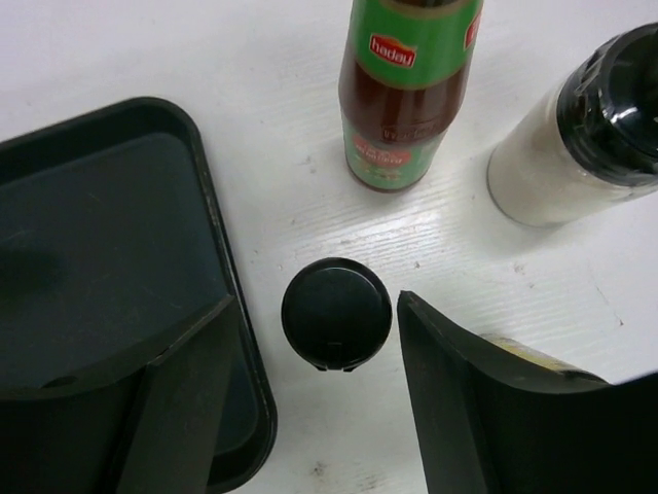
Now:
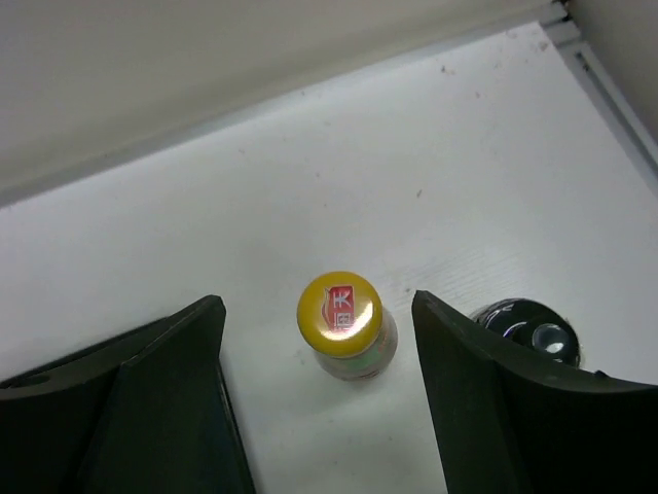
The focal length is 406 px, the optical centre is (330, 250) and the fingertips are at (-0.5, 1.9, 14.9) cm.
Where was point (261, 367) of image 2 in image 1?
[259, 176]
